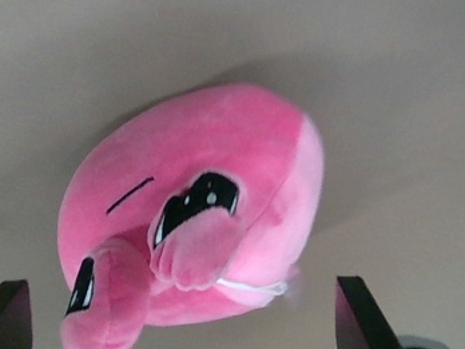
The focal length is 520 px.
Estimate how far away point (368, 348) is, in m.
0.12
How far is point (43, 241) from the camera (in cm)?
43.8
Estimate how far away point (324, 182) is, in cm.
41.8
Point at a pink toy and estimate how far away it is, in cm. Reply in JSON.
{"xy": [187, 217], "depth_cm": 22.4}
